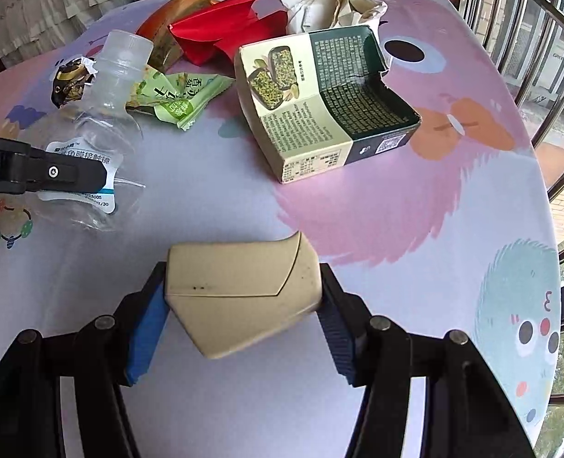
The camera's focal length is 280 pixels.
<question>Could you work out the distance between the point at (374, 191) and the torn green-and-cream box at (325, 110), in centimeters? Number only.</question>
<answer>5.7</answer>
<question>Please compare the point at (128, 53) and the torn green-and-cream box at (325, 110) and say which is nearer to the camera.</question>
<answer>point at (128, 53)</answer>
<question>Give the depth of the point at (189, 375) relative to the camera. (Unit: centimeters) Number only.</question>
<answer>12.5</answer>
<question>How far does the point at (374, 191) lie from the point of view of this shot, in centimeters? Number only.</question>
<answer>16.0</answer>
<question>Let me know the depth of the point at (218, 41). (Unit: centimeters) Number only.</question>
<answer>18.7</answer>
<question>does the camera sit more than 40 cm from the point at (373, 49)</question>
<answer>no</answer>
